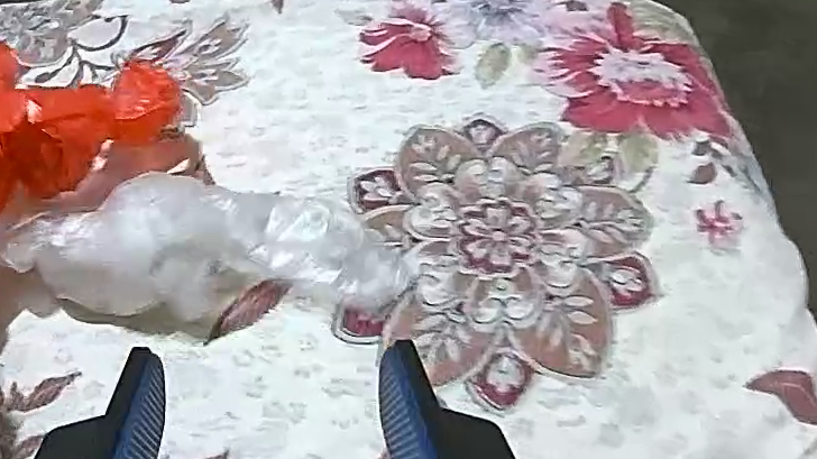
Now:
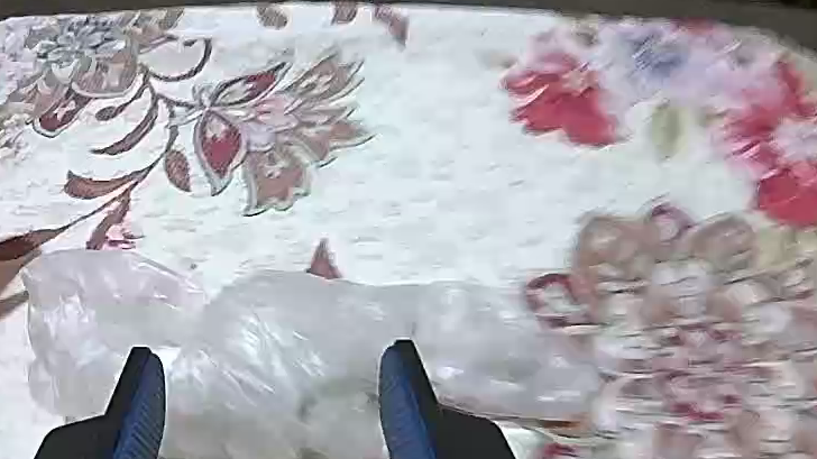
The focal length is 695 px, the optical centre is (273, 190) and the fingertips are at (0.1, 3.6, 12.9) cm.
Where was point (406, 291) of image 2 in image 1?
[264, 197]
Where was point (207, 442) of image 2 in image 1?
[96, 289]
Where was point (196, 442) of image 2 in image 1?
[88, 293]
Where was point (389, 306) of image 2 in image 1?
[243, 205]
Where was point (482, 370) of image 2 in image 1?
[316, 258]
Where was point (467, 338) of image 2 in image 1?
[306, 234]
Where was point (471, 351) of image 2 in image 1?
[309, 245]
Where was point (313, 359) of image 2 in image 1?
[165, 231]
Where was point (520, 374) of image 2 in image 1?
[347, 261]
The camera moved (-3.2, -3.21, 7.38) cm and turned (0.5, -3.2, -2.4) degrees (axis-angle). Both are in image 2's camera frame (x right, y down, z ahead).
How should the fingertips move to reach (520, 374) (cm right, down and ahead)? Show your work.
In image 1: (347, 261)
Lens distortion: too large to triangulate
Depth ≈ 18.2 cm
Right of the camera ≈ 6.9 cm
Down from the camera ≈ 5.2 cm
From the fingertips = (right, down, depth) − fingertips = (6.9, 5.2, 18.2) − (0.1, 3.6, 12.9) = (6.8, 1.6, 5.3) cm
If I closed now, would that point be between the fingertips? no
